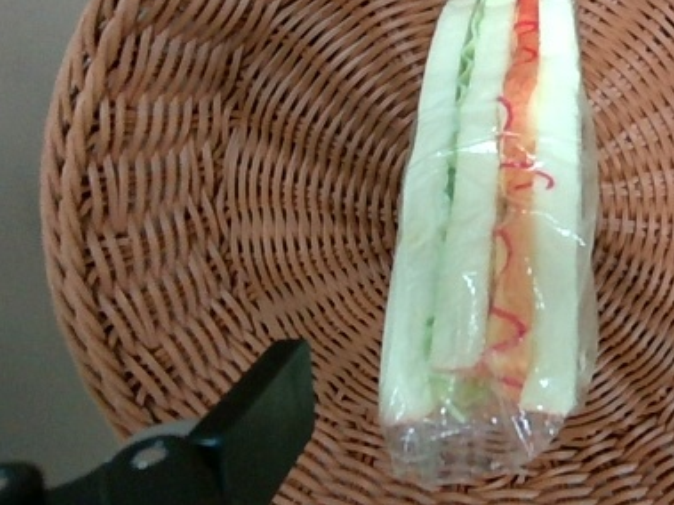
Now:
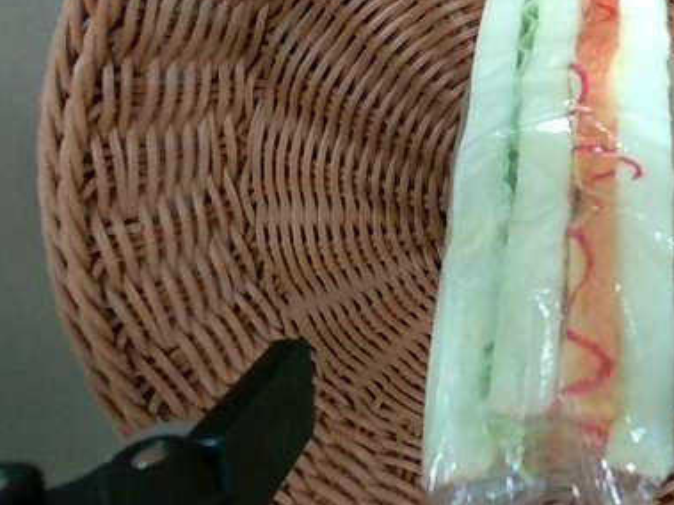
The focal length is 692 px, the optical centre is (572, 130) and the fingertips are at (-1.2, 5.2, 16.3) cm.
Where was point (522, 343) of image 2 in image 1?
[455, 313]
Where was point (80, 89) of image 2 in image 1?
[81, 120]
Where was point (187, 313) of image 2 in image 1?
[169, 317]
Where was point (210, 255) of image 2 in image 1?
[190, 265]
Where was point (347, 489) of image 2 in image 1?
[313, 471]
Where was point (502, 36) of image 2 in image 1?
[444, 74]
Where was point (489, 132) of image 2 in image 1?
[432, 153]
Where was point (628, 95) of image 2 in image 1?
[544, 122]
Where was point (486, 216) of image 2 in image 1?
[429, 219]
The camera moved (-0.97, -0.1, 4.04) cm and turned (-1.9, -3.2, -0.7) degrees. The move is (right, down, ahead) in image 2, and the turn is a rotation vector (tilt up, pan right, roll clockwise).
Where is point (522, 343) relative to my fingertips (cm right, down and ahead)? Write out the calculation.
Same point in image 1: (455, 313)
Lens distortion: small
Corrected for the turn = (455, 313) rotated by (1.9, 3.2, 0.7) degrees = (493, 286)
Parallax in y = 286 − 343 = -57 px
Pixels from centre = 286 − 130 = 156 px
Depth = (focal length × move down − pixels from centre × move ahead) ÷ parallax = (692 × (-0.1) − 156 × 4.04) ÷ (-57) = (-69.2 − 630.24) ÷ (-57) = -699.44 ÷ (-57) = 12.3 cm
Right of the camera = (x − centre x) × depth ÷ focal length = (522 − 572) × 12.3 ÷ 692 = -0.9 cm
Down from the camera = (y − centre y) × depth ÷ focal length = (343 − 130) × 12.3 ÷ 692 = 3.8 cm
From the fingertips = (right, down, depth) − fingertips = (-0.9, 3.8, 12.3) − (-1.2, 5.2, 16.3) = (0.3, -1.4, -4.0) cm
Between the fingers? no
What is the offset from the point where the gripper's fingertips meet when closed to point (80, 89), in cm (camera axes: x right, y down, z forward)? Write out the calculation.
Same point in image 1: (81, 120)
Lens distortion: small
Corrected for the turn = (81, 120) rotated by (1.9, 3.2, 0.7) degrees = (137, 92)
Parallax in x = 137 − 80 = 57 px
Pixels from centre = 137 − 572 = -435 px
Depth = (focal length × move right − pixels from centre × move ahead) ÷ parallax = (692 × (-0.97) − (-435) × 4.04) ÷ 57 = (-671.24 − (-1757.4)) ÷ 57 = 1086.16 ÷ 57 = 19.1 cm
Right of the camera = (x − centre x) × depth ÷ focal length = (80 − 572) × 19.1 ÷ 692 = -13.6 cm
Down from the camera = (y − centre y) × depth ÷ focal length = (89 − 130) × 19.1 ÷ 692 = -1.1 cm
From the fingertips = (right, down, depth) − fingertips = (-13.6, -1.1, 19.1) − (-1.2, 5.2, 16.3) = (-12.4, -6.3, 2.8) cm
Between the fingers? no
